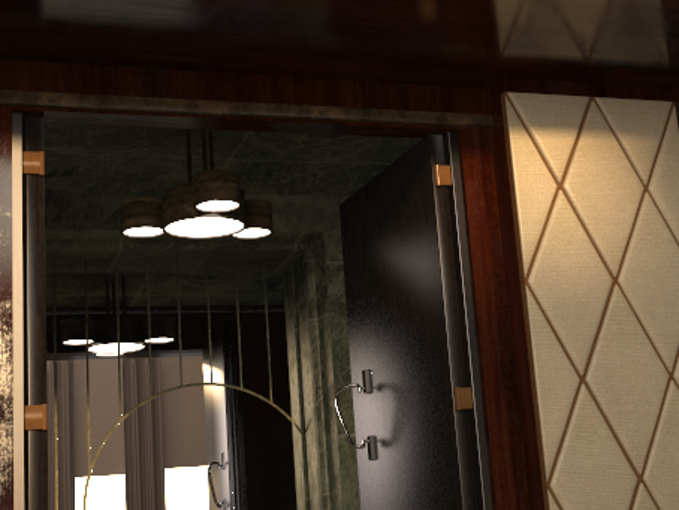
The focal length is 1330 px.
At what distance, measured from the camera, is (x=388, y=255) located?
14.2 ft

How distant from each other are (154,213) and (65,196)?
761 millimetres

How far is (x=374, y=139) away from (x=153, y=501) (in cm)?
166

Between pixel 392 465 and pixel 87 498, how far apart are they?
149 cm

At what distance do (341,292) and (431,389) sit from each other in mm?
1427

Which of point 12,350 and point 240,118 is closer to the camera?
point 12,350

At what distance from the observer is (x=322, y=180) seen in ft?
17.2

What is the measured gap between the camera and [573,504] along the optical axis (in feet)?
12.1

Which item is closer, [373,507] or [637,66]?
[637,66]

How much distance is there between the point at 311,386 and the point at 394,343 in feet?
3.97

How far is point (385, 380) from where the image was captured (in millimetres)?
4310

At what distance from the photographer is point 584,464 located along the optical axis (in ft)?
12.2

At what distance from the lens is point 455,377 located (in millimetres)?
3869

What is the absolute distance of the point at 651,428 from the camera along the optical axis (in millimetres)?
3810

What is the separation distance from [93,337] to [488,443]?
2091 mm

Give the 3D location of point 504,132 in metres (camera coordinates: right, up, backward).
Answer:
(0.50, 0.37, -3.96)

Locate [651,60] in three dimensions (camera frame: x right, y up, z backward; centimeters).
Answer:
(94, 59, -394)

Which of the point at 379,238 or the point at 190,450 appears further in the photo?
the point at 190,450

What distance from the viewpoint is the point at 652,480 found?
377 centimetres

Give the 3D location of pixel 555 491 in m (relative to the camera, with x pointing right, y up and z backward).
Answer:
(0.60, -0.66, -3.68)

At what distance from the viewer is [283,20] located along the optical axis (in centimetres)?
352

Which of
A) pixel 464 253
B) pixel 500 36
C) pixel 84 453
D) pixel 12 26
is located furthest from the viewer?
pixel 84 453

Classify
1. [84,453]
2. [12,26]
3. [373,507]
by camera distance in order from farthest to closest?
[84,453]
[373,507]
[12,26]
